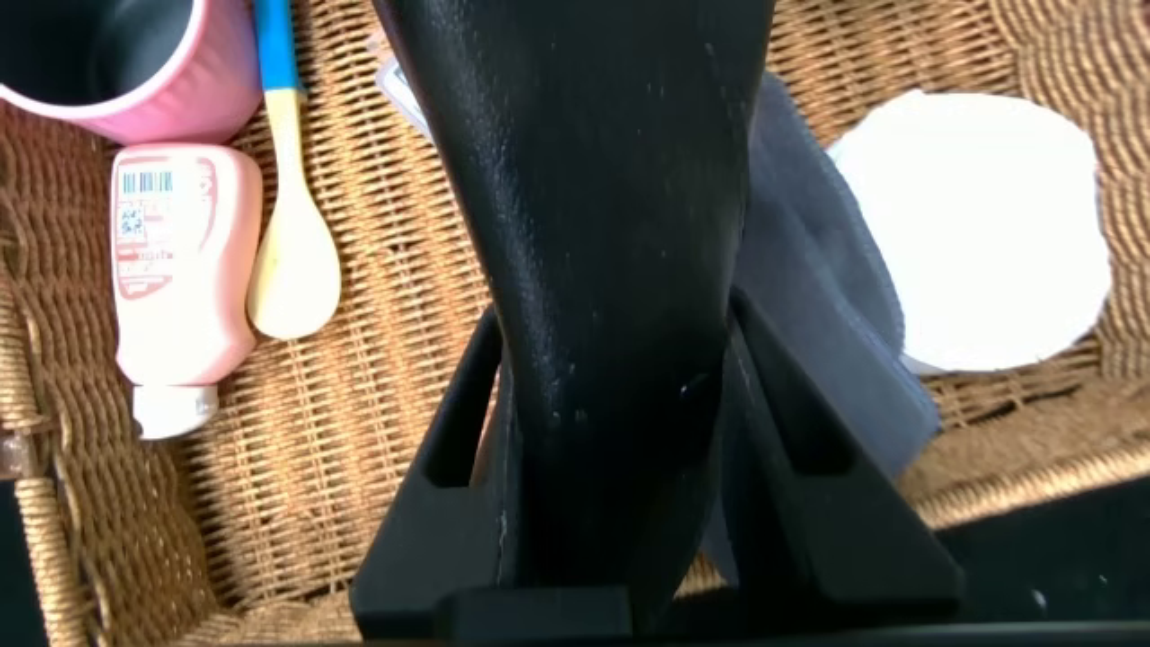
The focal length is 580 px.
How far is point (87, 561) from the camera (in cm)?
19.3
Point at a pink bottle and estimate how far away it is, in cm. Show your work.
Pixel: (185, 186)
Endpoints: (186, 144), (186, 432)
Span in the image = 432 - 144 = 288 px
Actual span ≈ 11.0 cm
Depth = focal length * actual span / span in the image = 580 * 11.0 / 288 = 22.2 cm
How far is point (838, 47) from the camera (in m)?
0.243
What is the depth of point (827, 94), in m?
0.243
